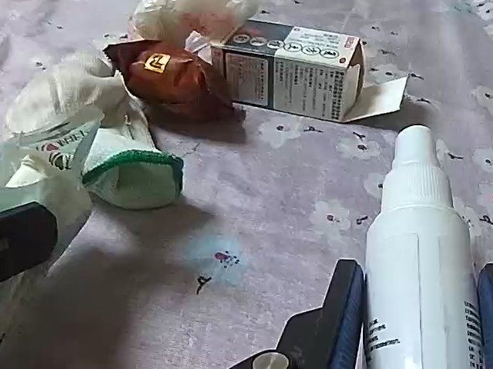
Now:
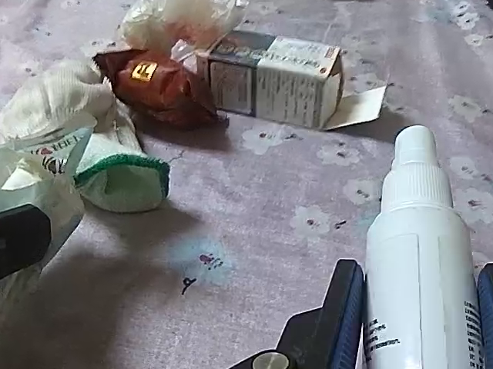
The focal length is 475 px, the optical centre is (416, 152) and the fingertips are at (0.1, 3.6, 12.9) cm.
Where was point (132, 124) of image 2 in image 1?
[144, 118]
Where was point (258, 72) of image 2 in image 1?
[275, 63]
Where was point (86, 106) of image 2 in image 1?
[97, 100]
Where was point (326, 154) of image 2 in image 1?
[346, 147]
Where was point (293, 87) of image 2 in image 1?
[311, 77]
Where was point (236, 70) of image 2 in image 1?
[252, 60]
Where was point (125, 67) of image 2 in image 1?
[137, 59]
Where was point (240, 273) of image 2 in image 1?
[257, 272]
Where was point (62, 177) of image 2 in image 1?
[69, 174]
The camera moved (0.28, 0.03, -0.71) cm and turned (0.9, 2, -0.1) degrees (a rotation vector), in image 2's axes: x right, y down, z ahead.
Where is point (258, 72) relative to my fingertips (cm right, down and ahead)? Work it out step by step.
Same point in image 1: (275, 63)
Lens distortion: small
Without the rotation = (275, 63) rotated by (-0.9, -2, 0.1) degrees = (257, 69)
Shift in y = 69 − 72 = -3 px, too small to triangulate
Depth ≈ 23.4 cm
Right of the camera ≈ -8.2 cm
Down from the camera ≈ -4.2 cm
Offset = (right, down, depth) − fingertips = (-8.2, -4.2, 23.4) − (0.1, 3.6, 12.9) = (-8.3, -7.8, 10.5) cm
Between the fingers? no
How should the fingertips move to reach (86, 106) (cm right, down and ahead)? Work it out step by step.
Same point in image 1: (97, 100)
Lens distortion: too large to triangulate
Depth ≈ 17.3 cm
Right of the camera ≈ -14.6 cm
Down from the camera ≈ -2.1 cm
Offset = (right, down, depth) − fingertips = (-14.6, -2.1, 17.3) − (0.1, 3.6, 12.9) = (-14.7, -5.7, 4.4) cm
Between the fingers? no
